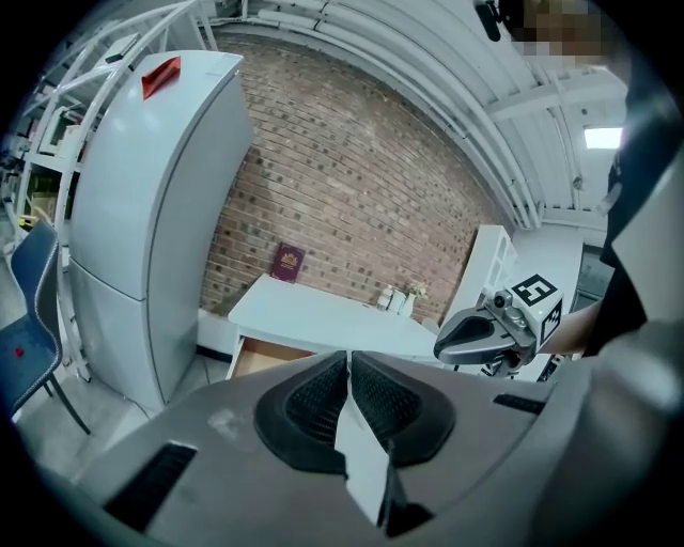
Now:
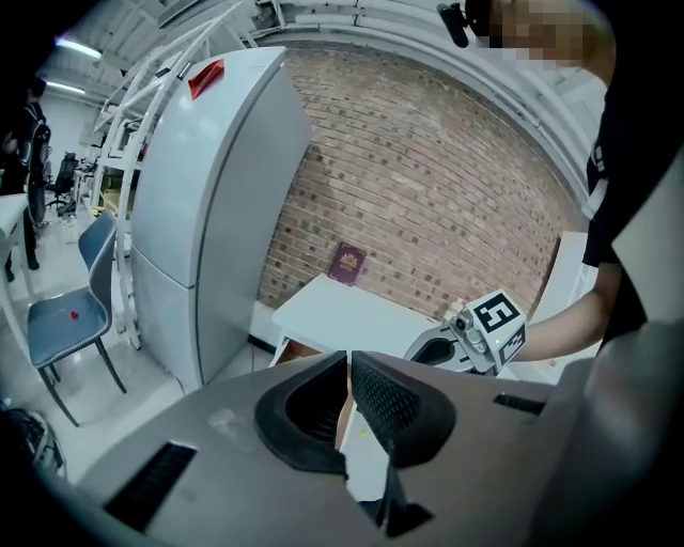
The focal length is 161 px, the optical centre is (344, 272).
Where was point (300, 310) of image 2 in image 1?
[251, 309]
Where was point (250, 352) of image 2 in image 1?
[202, 363]
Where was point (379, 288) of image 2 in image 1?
[319, 283]
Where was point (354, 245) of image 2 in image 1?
[293, 245]
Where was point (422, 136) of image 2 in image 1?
[357, 144]
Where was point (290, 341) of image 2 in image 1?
[245, 339]
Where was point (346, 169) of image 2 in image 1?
[285, 172]
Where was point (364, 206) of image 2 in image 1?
[302, 208]
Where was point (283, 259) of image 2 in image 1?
[224, 262]
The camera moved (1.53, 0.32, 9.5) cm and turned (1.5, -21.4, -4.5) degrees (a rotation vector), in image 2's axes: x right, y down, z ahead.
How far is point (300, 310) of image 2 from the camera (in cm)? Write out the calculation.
In image 1: (251, 309)
Lens distortion: too large to triangulate
Depth ≈ 49.7 cm
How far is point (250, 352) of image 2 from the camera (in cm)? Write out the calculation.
In image 1: (202, 363)
Lens distortion: too large to triangulate
Depth ≈ 98.9 cm
